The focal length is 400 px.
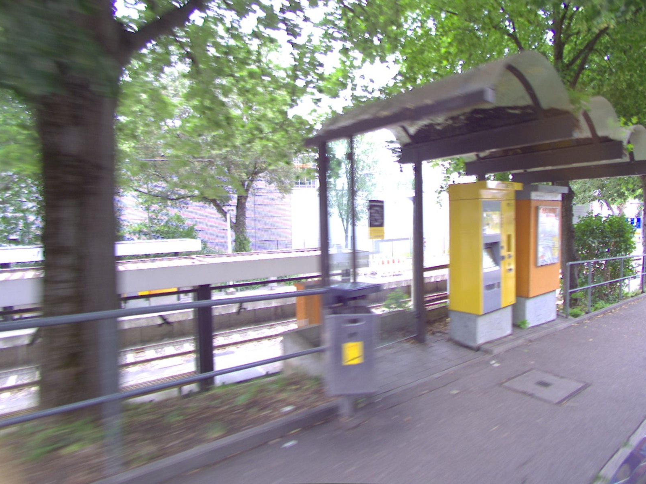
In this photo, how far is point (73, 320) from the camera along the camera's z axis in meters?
15.4

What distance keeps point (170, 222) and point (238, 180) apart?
2821cm

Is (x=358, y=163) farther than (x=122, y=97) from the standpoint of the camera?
Yes

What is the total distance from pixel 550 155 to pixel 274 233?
33147 mm

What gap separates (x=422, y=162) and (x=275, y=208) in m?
33.0

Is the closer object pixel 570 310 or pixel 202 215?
pixel 570 310

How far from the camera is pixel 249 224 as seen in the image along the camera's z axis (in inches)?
1463

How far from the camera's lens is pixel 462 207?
4.90m

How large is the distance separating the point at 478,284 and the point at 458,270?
301mm

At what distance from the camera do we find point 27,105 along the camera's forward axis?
230 cm

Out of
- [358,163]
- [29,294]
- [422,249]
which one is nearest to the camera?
[358,163]

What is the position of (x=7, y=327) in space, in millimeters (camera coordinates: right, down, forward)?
(-11315, 2945, 14820)

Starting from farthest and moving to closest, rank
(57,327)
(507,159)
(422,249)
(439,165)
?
(57,327) > (439,165) > (507,159) > (422,249)

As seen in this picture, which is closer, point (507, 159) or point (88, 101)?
point (88, 101)

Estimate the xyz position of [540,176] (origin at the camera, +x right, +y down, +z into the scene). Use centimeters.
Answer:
(360, -105, 649)

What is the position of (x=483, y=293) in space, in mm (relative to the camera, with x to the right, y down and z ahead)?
(1936, 589, 4764)

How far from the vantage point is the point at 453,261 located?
5049mm

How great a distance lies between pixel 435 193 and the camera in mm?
47155

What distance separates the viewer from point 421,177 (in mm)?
4808

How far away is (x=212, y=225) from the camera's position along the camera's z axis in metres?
37.0

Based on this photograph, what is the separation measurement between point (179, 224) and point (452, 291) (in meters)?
28.9

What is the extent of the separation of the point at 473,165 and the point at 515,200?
814 millimetres

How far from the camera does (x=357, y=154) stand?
140 inches
